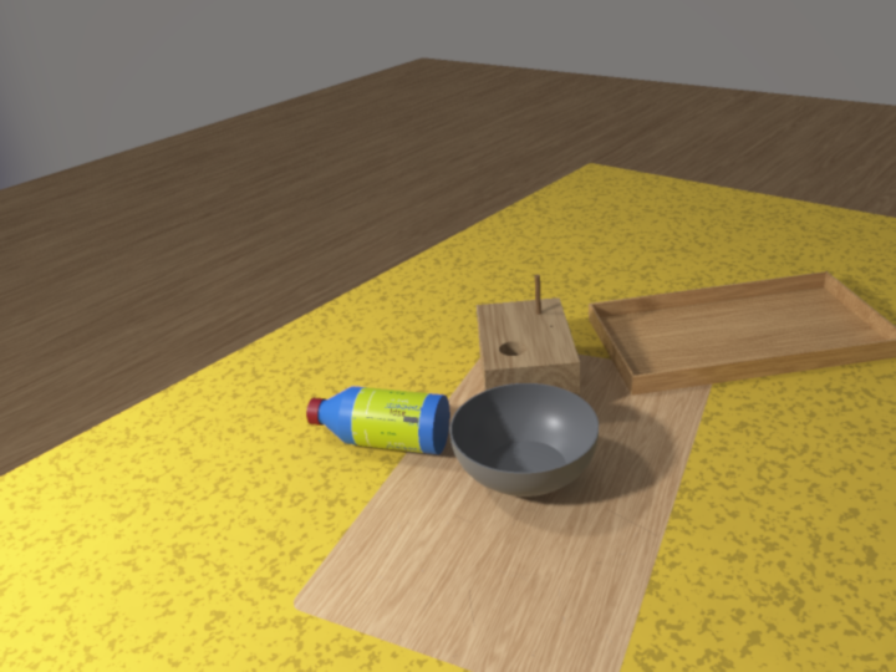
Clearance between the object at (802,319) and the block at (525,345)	5.2 cm
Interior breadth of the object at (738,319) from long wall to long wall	17.3 cm
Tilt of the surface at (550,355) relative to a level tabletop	0 deg
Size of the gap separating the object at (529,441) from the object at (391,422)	2.1 cm
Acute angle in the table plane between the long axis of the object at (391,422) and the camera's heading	71 deg
